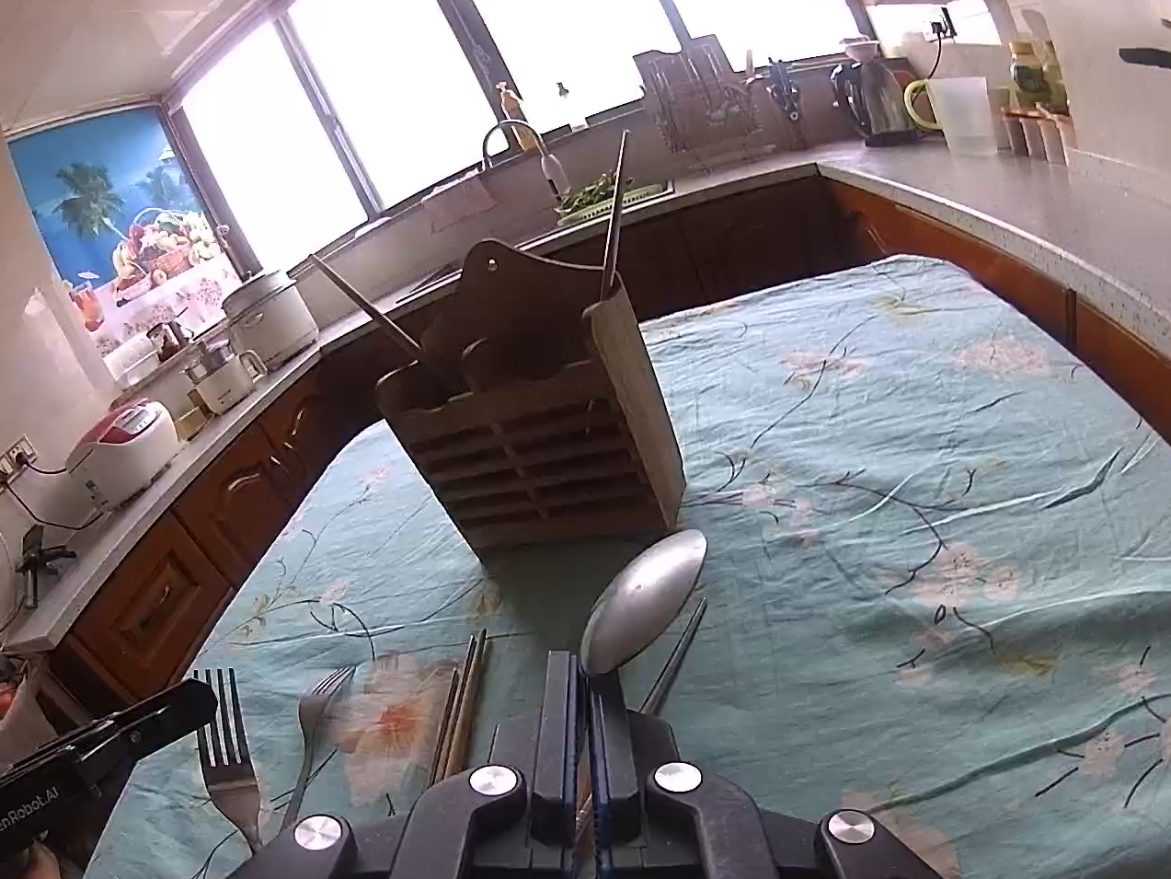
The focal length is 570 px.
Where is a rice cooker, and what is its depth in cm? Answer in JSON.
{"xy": [120, 450], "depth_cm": 98.1}
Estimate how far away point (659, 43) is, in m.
1.36
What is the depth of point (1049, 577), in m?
0.18
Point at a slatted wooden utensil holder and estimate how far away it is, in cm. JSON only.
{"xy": [534, 460], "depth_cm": 29.9}
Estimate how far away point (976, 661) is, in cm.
17.3
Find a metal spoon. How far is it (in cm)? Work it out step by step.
Location: (645, 602)
Edges: (616, 575), (667, 626)
Apparent size = √((667 − 616)² + (626 − 575)²) = 72 px
Real size ≈ 1.4 cm
Depth = focal length × real size / apparent size = 570 × 1.4 / 72 = 11.1 cm
